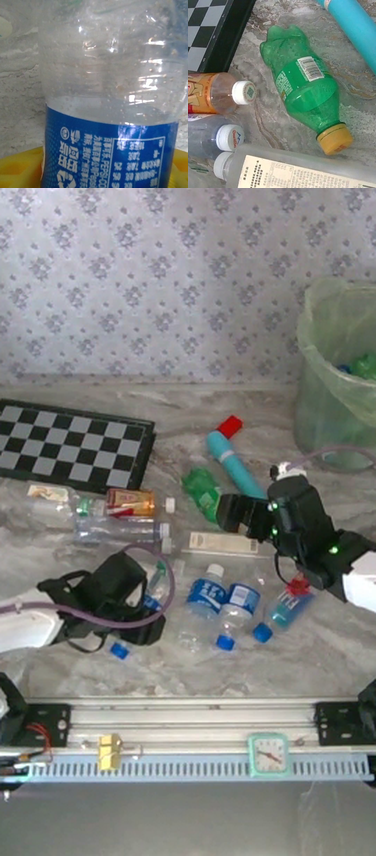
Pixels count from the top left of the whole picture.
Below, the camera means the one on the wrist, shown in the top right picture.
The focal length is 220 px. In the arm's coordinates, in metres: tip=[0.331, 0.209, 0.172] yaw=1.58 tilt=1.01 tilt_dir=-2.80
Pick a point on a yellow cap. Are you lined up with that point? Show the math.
Yellow cap: pixel (335, 139)
Spot straight below the gripper: (350, 177)
Gap right in the picture: about -0.013 m
Gap up in the picture: about 0.032 m
Picture right, in the arm's axes = (cos(yaw), sin(yaw)) = (cos(1.58), sin(1.58)) = (-0.009, 1.000)
Picture up, in the arm's axes = (-sin(yaw), cos(yaw)) = (-1.000, -0.009)
Move = gap right * picture right + gap up * picture up = -0.013 * (-0.009, 1.000) + 0.032 * (-1.000, -0.009) = (-0.032, -0.013) m
New position = tip + move = (0.331, 0.209) + (-0.032, -0.013) = (0.299, 0.196) m
Length of the move = sqrt((-0.032)^2 + (-0.013)^2) = 0.035 m
Lined up (within 0.02 m)? 0.035 >= 0.02, so no
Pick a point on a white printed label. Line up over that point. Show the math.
White printed label: pixel (308, 182)
Spot straight below the gripper: (350, 177)
Gap right in the picture: about -0.035 m
Gap up in the picture: about -0.003 m
Picture right, in the arm's axes = (cos(yaw), sin(yaw)) = (cos(1.58), sin(1.58)) = (-0.009, 1.000)
Picture up, in the arm's axes = (-sin(yaw), cos(yaw)) = (-1.000, -0.009)
Move = gap right * picture right + gap up * picture up = -0.035 * (-0.009, 1.000) + (-0.003) * (-1.000, -0.009) = (0.003, -0.035) m
New position = tip + move = (0.331, 0.209) + (0.003, -0.035) = (0.334, 0.174) m
Length of the move = sqrt(0.003^2 + (-0.035)^2) = 0.035 m
Lined up already (within 0.02 m)? 0.035 >= 0.02, so no
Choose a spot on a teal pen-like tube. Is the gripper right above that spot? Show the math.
Teal pen-like tube: pixel (364, 37)
Spot straight below the gripper: (350, 177)
Gap right in the picture: about 0.028 m
Gap up in the picture: about 0.137 m
Picture right, in the arm's axes = (cos(yaw), sin(yaw)) = (cos(1.58), sin(1.58)) = (-0.009, 1.000)
Picture up, in the arm's axes = (-sin(yaw), cos(yaw)) = (-1.000, -0.009)
Move = gap right * picture right + gap up * picture up = 0.028 * (-0.009, 1.000) + 0.137 * (-1.000, -0.009) = (-0.137, 0.027) m
New position = tip + move = (0.331, 0.209) + (-0.137, 0.027) = (0.194, 0.236) m
Length of the move = sqrt((-0.137)^2 + 0.027^2) = 0.140 m
Lined up (within 0.02 m)? 0.140 >= 0.02, so no
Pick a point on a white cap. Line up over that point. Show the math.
White cap: pixel (228, 137)
Spot straight below the gripper: (350, 177)
Gap right in the picture: about -0.138 m
Gap up in the picture: about 0.048 m
Picture right, in the arm's axes = (cos(yaw), sin(yaw)) = (cos(1.58), sin(1.58)) = (-0.009, 1.000)
Picture up, in the arm's axes = (-sin(yaw), cos(yaw)) = (-1.000, -0.009)
Move = gap right * picture right + gap up * picture up = -0.138 * (-0.009, 1.000) + 0.048 * (-1.000, -0.009) = (-0.047, -0.138) m
New position = tip + move = (0.331, 0.209) + (-0.047, -0.138) = (0.284, 0.071) m
Length of the move = sqrt((-0.047)^2 + (-0.138)^2) = 0.146 m
Lined up already (within 0.02 m)? 0.146 >= 0.02, so no
